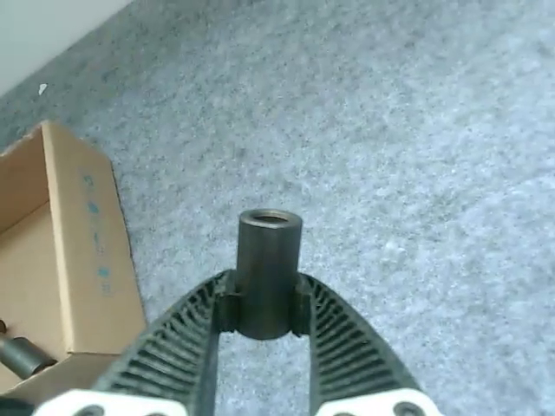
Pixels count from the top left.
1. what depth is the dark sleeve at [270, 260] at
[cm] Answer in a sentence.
The dark sleeve at [270, 260] has a depth from the camera of 10 cm.
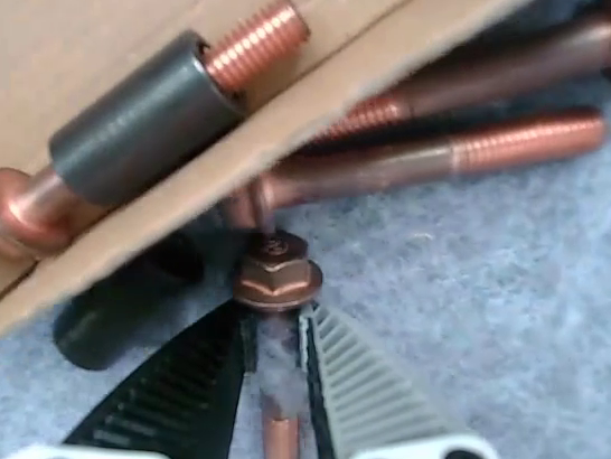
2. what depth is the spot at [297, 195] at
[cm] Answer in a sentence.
The spot at [297, 195] has a depth from the camera of 11 cm.
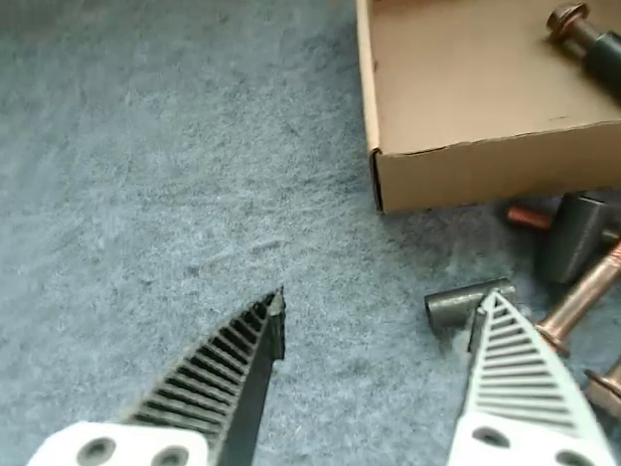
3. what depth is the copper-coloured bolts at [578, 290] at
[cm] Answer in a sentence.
The copper-coloured bolts at [578, 290] has a depth from the camera of 17 cm.
